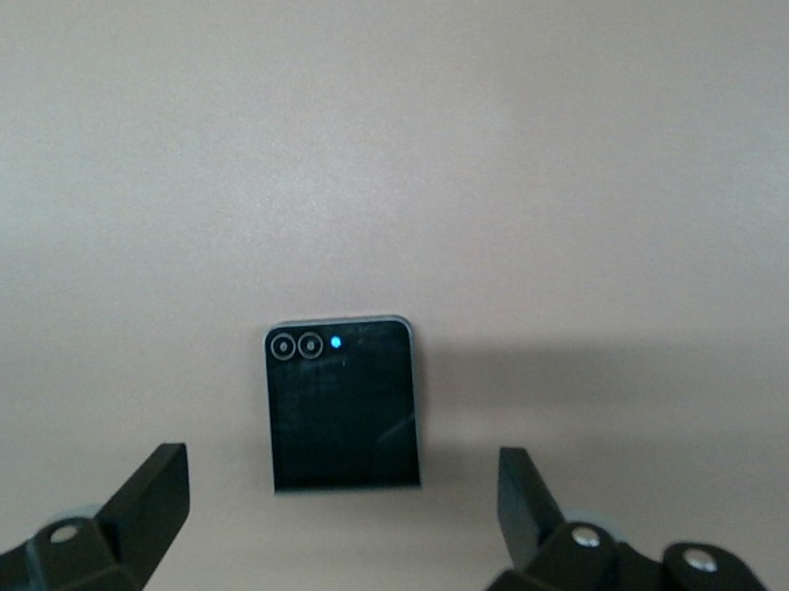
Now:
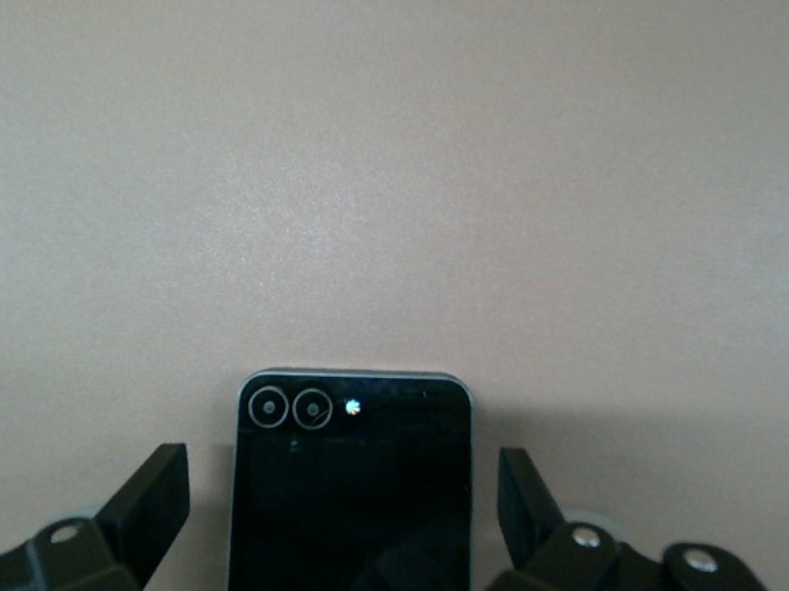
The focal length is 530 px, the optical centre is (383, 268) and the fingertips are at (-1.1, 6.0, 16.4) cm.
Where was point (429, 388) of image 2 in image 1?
[383, 327]
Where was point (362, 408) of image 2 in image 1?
[342, 343]
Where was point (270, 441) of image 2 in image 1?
[288, 368]
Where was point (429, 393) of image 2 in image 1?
[383, 331]
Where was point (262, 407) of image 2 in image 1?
[279, 347]
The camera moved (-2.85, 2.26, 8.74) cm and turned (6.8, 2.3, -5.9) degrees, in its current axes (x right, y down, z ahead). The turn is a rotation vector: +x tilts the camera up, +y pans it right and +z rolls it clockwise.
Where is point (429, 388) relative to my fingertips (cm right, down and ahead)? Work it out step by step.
Same point in image 1: (383, 327)
Lens distortion: small
Without the rotation = (383, 327) rotated by (-6.8, -2.3, 5.9) degrees = (352, 390)
Parallax in x = 352 - 429 = -77 px
Pixels from centre = 352 - 383 = -31 px
Depth = (focal length × move right - pixels from centre × move ahead) / parallax = (530 × (-2.85) - (-31) × 8.74) / (-77) = (-1510.5 - (-270.94)) / (-77) = -1239.56 / (-77) = 16.1 cm
Right of the camera = (x - centre x) × depth / focal length = (429 - 383) × 16.1 / 530 = 1.4 cm
Down from the camera = (y - centre y) × depth / focal length = (388 - 268) × 16.1 / 530 = 3.6 cm
Offset = (right, down, depth) - fingertips = (1.4, 3.6, 16.1) - (-1.1, 6.0, 16.4) = (2.5, -2.4, -0.3) cm
Between the fingers? no
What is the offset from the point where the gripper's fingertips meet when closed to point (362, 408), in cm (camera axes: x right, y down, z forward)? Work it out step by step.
Same point in image 1: (342, 343)
Lens distortion: small
Without the rotation = (342, 343) rotated by (-6.8, -2.3, 5.9) degrees = (308, 403)
Parallax in x = 308 - 362 = -54 px
Pixels from centre = 308 - 383 = -75 px
Depth = (focal length × move right - pixels from centre × move ahead) / parallax = (530 × (-2.85) - (-75) × 8.74) / (-54) = (-1510.5 - (-655.5)) / (-54) = -855 / (-54) = 15.8 cm
Right of the camera = (x - centre x) × depth / focal length = (362 - 383) × 15.8 / 530 = -0.6 cm
Down from the camera = (y - centre y) × depth / focal length = (408 - 268) × 15.8 / 530 = 4.2 cm
Offset = (right, down, depth) - fingertips = (-0.6, 4.2, 15.8) - (-1.1, 6.0, 16.4) = (0.5, -1.8, -0.6) cm
Between the fingers? no
